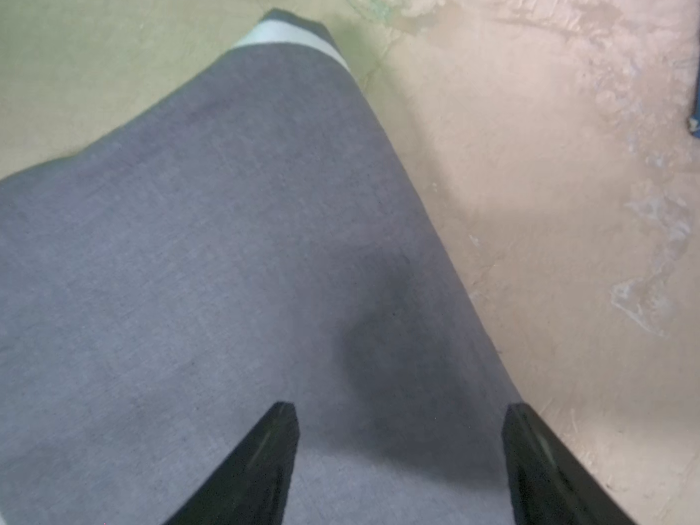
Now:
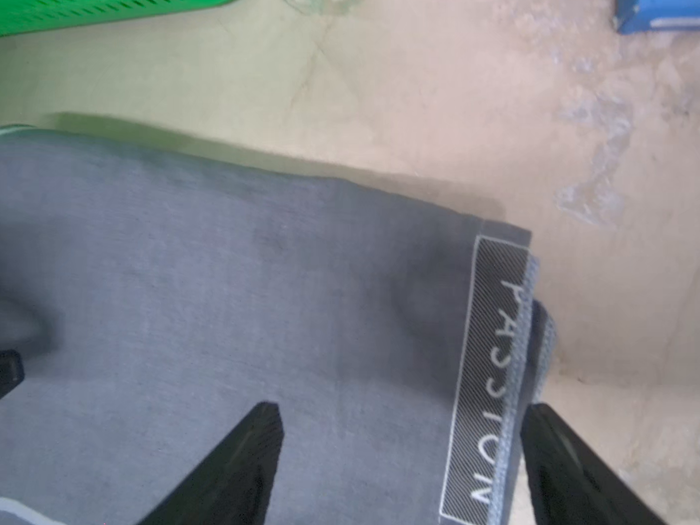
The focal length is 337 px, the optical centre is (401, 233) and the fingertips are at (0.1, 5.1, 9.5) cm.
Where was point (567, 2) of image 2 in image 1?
[649, 90]
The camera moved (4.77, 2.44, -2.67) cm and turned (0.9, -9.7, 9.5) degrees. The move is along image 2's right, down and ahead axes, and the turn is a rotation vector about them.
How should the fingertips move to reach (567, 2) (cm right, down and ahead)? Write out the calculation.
Match in image 1: (649, 90)
Lens distortion: small
With the camera's turn undone = (649, 90) rotated by (-0.9, 9.7, -9.5) degrees = (715, 26)
Shift in x = 715 − 567 = 148 px
Pixels from centre = 715 − 401 = 314 px
Depth = (focal length × move right − pixels from centre × move ahead) ÷ shift = (337 × 4.77 − 314 × (-2.67)) ÷ 148 = (1607.49 − (-838.38)) ÷ 148 = 2445.87 ÷ 148 = 16.5 cm
Right of the camera ≈ 8.2 cm
Down from the camera ≈ -10.5 cm
Offset = (right, down, depth) − fingertips = (8.2, -10.5, 16.5) − (0.1, 5.1, 9.5) = (8.1, -15.6, 7.0) cm
Between the fingers? no
